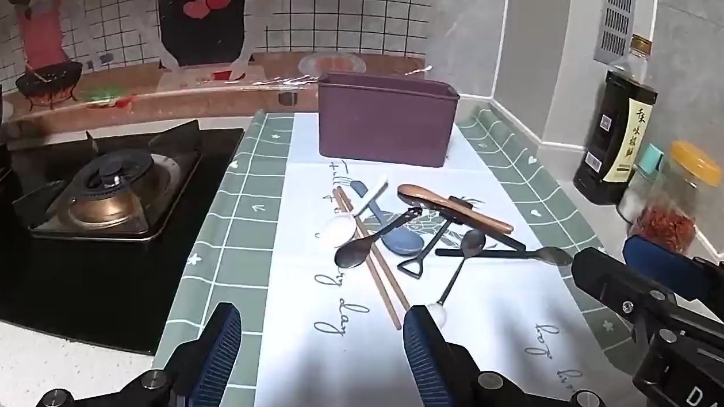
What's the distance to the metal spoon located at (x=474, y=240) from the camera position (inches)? 13 in
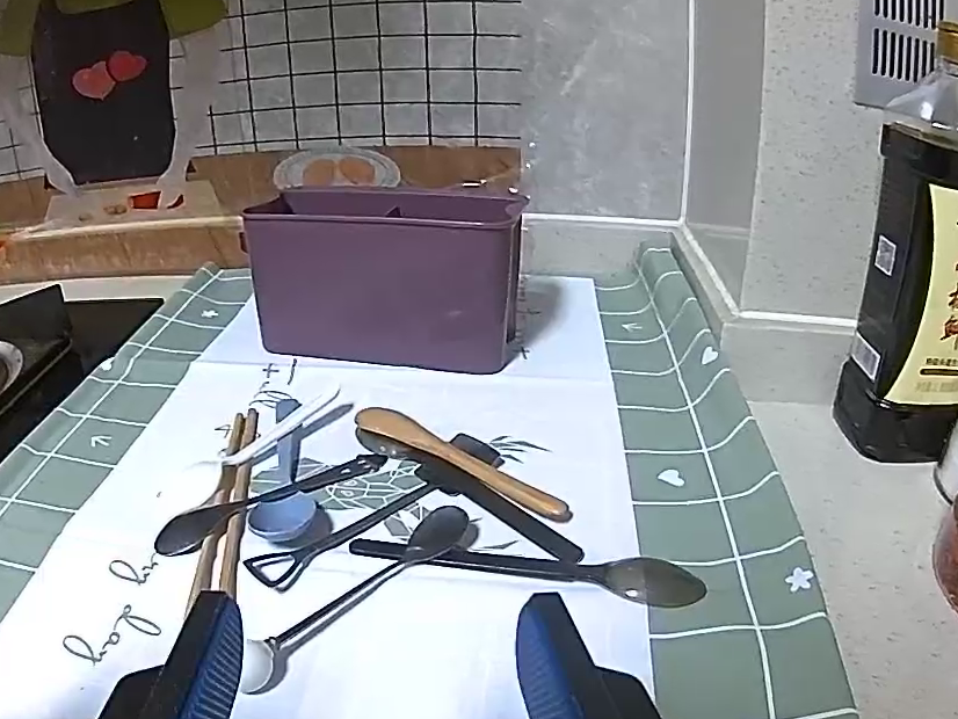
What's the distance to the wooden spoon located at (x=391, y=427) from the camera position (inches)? 16 in
